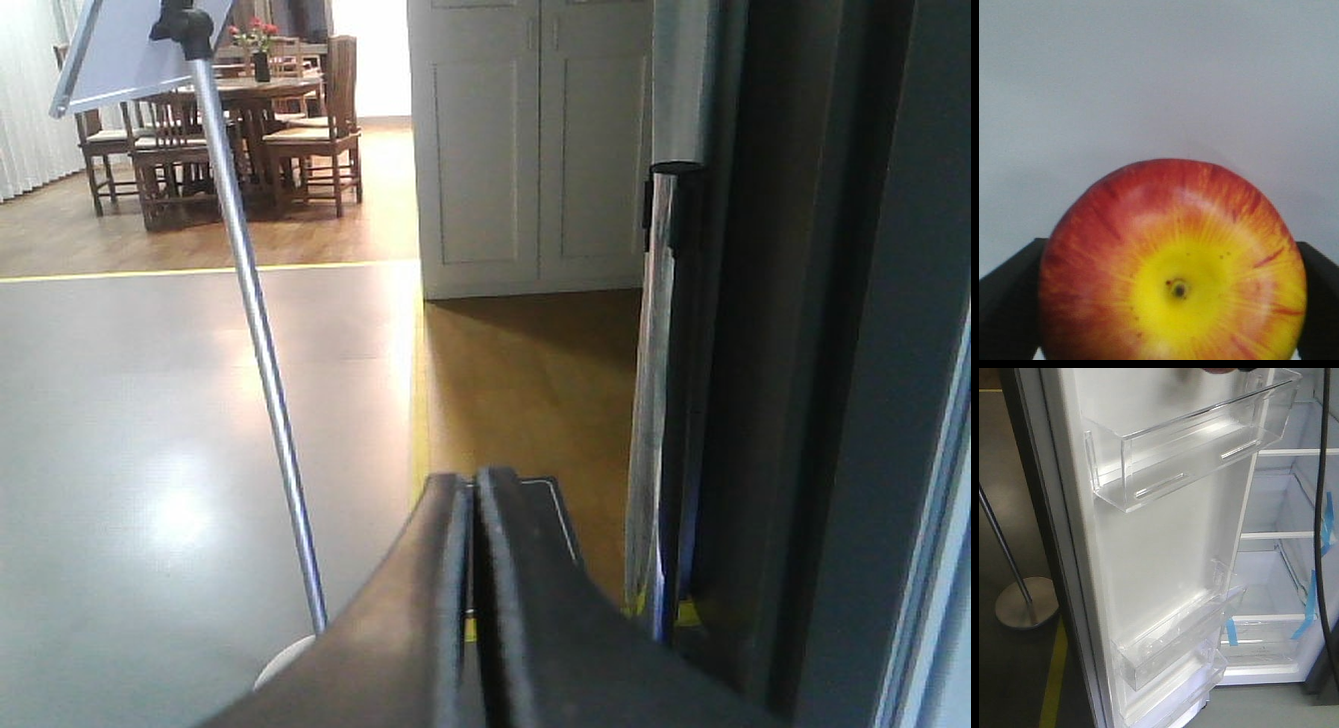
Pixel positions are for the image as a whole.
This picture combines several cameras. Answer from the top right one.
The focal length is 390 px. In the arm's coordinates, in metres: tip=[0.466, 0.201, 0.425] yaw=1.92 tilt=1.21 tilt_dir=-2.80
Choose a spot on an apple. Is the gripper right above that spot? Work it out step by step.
Apple: at (1174, 262)
Spot straight below the gripper: (1170, 266)
Gap right in the image ≈ 0.000 m
Gap up in the image ≈ -0.016 m
Image right, in the arm's axes = (cos(yaw), sin(yaw)) = (cos(1.92), sin(1.92)) = (-0.342, 0.940)
Image up, in the arm's axes = (-sin(yaw), cos(yaw)) = (-0.940, -0.342)
Move = gap right × image right + gap up × image up = 0.000 × (-0.342, 0.940) + (-0.016) × (-0.940, -0.342) = (0.015, 0.005) m
Goal = tip + move = (0.466, 0.201) + (0.015, 0.005) = (0.481, 0.206) m
Length of the move = √(0.015² + 0.005²) = 0.016 m
Lined up (within 0.02 m)? 0.016 < 0.02, so yes
